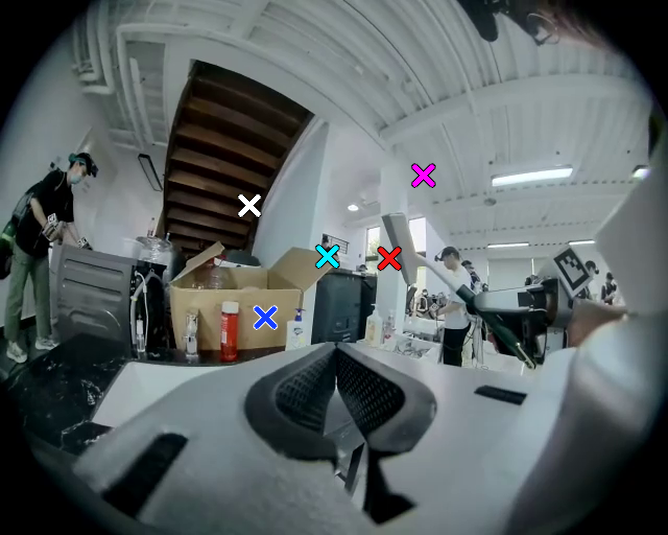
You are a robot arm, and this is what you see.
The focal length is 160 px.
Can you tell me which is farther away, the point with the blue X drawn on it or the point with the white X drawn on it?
The point with the white X drawn on it, I'd say.
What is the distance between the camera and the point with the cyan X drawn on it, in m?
Around 0.88 metres.
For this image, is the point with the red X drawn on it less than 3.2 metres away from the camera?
yes
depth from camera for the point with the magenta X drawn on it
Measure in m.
About 2.05 metres from the camera.
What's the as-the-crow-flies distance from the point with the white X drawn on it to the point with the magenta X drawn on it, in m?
roughly 2.59 metres
